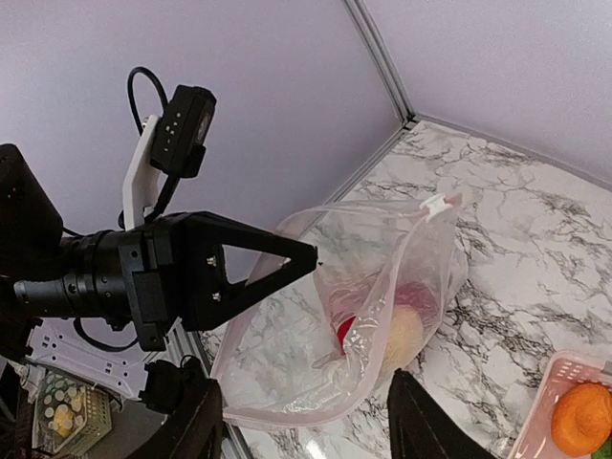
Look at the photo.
After going 60 millimetres forward, am I still short of the pink basket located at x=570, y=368? Yes
Where's the pink basket relative to the claw, left or right? Right
From the gripper's perspective, how far above or below its aim is the pink basket, in millimeters? Down by 159 millimetres
